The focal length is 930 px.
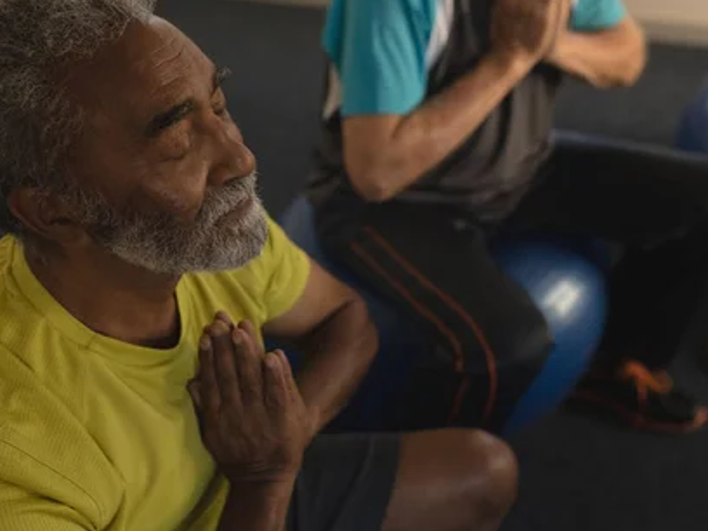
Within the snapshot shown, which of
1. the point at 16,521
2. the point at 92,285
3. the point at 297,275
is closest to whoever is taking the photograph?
the point at 16,521

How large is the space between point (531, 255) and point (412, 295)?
0.29m

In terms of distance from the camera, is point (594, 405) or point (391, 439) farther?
point (594, 405)

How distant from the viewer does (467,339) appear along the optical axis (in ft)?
4.97

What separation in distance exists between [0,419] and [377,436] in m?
0.62

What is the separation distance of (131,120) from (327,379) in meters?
0.53

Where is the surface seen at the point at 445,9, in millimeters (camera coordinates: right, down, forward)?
(150, -423, 1542)

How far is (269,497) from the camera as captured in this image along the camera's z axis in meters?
1.09

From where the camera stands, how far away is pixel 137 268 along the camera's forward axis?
1041 millimetres

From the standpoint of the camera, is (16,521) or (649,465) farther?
(649,465)

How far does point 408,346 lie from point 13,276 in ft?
2.41

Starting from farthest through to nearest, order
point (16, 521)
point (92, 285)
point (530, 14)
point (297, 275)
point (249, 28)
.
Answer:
point (249, 28) → point (530, 14) → point (297, 275) → point (92, 285) → point (16, 521)

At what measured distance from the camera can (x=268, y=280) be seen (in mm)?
1246

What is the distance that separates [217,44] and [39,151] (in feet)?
8.86

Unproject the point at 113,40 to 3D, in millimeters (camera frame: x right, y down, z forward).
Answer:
(-241, -226, 922)

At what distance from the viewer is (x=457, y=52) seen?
5.33 ft

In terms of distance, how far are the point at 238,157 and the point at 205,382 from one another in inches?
10.2

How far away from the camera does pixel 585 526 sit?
1.79 m

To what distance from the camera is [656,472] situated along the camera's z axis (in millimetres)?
1895

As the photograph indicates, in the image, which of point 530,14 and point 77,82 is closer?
point 77,82

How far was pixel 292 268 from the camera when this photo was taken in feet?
4.19

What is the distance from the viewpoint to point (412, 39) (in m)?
1.49

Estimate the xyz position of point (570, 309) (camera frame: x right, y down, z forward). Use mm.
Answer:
(386, 79, 1678)
